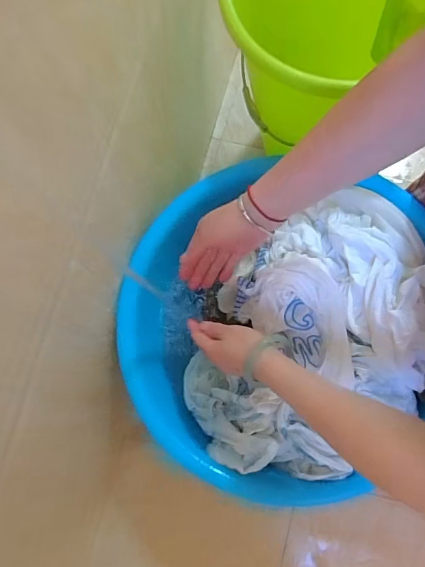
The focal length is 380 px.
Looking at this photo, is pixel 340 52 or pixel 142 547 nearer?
pixel 142 547

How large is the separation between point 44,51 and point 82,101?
0.205ft

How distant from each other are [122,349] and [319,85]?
1.434 ft

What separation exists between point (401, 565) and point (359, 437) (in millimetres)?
531

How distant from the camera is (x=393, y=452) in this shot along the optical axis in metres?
0.240

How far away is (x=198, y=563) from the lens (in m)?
0.602

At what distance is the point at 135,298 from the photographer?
0.621 m

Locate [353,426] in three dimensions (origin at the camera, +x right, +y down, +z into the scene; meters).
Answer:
(0.114, 0.120, 0.279)

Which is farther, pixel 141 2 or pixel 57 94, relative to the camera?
pixel 141 2

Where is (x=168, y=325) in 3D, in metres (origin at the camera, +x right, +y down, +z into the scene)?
(-0.063, 0.078, 0.625)

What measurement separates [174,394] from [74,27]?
1.414 feet

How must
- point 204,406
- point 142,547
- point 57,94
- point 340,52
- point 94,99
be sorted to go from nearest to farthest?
point 57,94, point 94,99, point 204,406, point 142,547, point 340,52

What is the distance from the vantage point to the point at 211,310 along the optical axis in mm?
636

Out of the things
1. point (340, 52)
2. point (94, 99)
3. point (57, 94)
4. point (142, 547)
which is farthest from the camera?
point (340, 52)

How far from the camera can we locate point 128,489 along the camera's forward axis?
2.175ft

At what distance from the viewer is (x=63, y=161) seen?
445 millimetres

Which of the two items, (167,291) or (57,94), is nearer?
(57,94)

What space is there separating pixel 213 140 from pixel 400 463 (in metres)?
0.731

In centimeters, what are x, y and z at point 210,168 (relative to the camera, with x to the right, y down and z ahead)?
(0.9, -21.2, 82.3)

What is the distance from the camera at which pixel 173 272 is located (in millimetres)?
637

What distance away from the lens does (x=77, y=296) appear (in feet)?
1.636

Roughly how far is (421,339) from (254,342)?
0.685 feet

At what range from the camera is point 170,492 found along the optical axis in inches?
27.06
